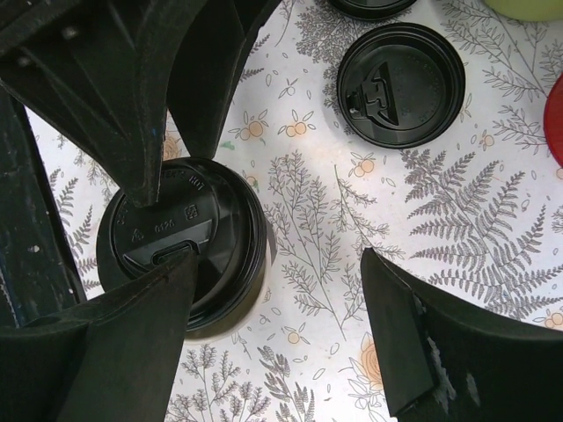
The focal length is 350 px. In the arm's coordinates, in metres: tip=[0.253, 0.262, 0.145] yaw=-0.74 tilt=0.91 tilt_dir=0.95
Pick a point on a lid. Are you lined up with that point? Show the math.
Lid: pixel (401, 75)
Spot straight below the gripper: (304, 243)
Error right in the picture ≈ 0.075 m
Error up in the picture ≈ 0.130 m
Picture right, in the arm's axes = (cos(yaw), sin(yaw)) = (cos(-0.74), sin(-0.74)) = (0.738, -0.674)
Picture up, in the arm's axes = (-sin(yaw), cos(yaw)) = (0.674, 0.738)
Move = error right × picture right + error up × picture up = 0.075 × (0.738, -0.674) + 0.130 × (0.674, 0.738) = (0.143, 0.045) m
Goal = tip + move = (0.253, 0.262) + (0.143, 0.045) = (0.396, 0.307) m
Length of the move = √(0.143² + 0.045²) = 0.150 m
Lined up (within 0.02 m)? 0.150 ≥ 0.02, so no
